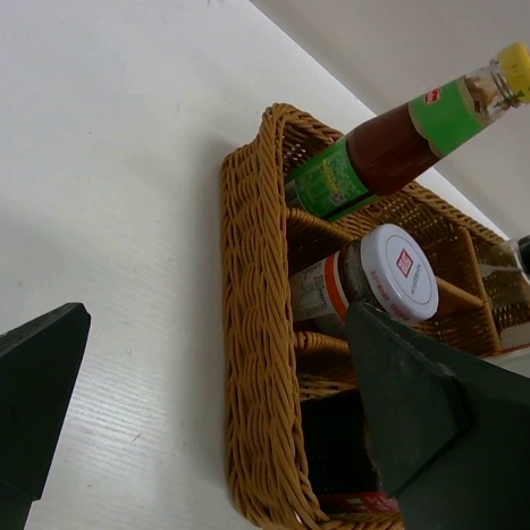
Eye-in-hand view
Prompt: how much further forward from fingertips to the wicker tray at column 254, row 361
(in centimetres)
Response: About 3.7 centimetres

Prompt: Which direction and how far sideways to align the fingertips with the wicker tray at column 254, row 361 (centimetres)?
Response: 2.0 centimetres right

